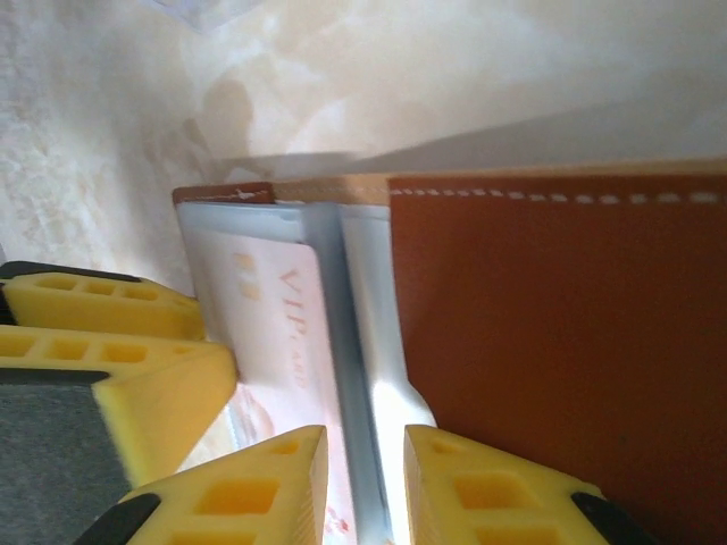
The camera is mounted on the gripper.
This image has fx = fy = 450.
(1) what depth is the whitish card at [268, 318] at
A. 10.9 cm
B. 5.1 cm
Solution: A.
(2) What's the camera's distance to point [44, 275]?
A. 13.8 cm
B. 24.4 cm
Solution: A.
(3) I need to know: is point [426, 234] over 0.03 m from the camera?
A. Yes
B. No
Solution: A.
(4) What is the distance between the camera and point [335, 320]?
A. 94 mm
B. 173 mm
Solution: A.
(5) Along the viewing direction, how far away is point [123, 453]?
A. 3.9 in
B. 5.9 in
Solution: A.
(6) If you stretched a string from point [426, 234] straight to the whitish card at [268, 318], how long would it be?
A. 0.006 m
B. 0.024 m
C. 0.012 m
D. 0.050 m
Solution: D.
